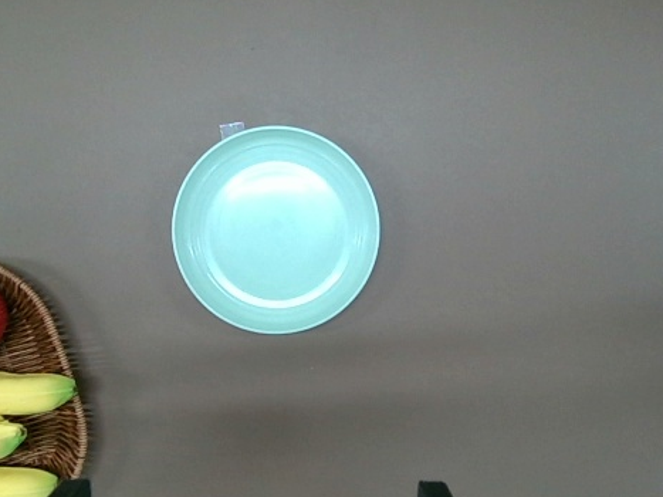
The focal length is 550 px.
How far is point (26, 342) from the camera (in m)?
0.552
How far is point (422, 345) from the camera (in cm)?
55.6
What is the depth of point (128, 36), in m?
0.531
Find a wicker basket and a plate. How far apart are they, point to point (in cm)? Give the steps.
Wicker basket: pixel (54, 445), depth ≈ 56.4 cm
Plate: pixel (276, 210), depth ≈ 53.9 cm
Difference in the image plane ≈ 33.0 cm
Depth difference = 56.4 - 53.9 = 2.5 cm
Straight-line distance = √(difference in the image plane² + depth difference²) = √(33.0² + 2.5²) = 33.1 cm
